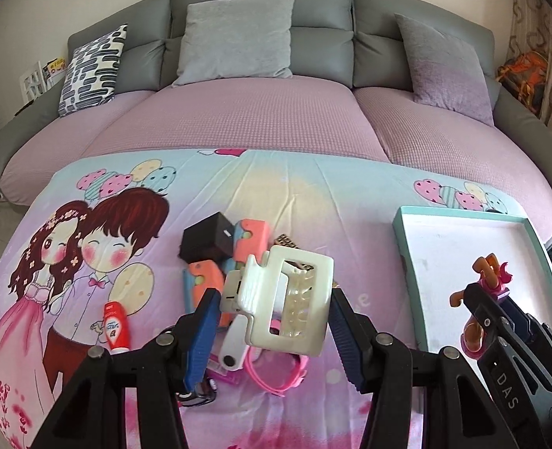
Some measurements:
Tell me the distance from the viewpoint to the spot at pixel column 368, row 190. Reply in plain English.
I'd say 31.8 centimeters.

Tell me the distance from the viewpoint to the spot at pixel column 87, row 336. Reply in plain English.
I'd say 18.0 centimeters.

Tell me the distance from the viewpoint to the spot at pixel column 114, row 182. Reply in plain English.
I'd say 33.3 centimeters.

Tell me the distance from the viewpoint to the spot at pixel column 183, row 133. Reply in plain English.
I'd say 45.0 centimeters.

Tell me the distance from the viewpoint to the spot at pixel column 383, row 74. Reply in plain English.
I'd say 70.2 centimeters.

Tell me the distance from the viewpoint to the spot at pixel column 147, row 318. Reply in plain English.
I'd say 20.5 centimeters.

